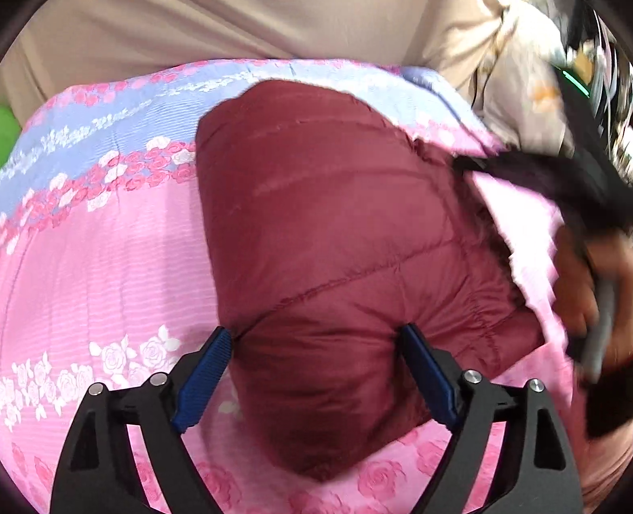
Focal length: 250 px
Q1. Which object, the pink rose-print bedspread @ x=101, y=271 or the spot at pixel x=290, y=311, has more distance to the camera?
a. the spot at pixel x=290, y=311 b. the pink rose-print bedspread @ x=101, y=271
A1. b. the pink rose-print bedspread @ x=101, y=271

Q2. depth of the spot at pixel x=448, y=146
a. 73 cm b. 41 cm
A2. b. 41 cm

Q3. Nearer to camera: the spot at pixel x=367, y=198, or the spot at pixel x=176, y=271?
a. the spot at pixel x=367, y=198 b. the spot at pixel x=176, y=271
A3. a. the spot at pixel x=367, y=198

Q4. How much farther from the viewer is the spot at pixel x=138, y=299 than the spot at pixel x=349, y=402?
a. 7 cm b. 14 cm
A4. a. 7 cm

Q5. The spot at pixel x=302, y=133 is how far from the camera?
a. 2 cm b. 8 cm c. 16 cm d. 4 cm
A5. c. 16 cm

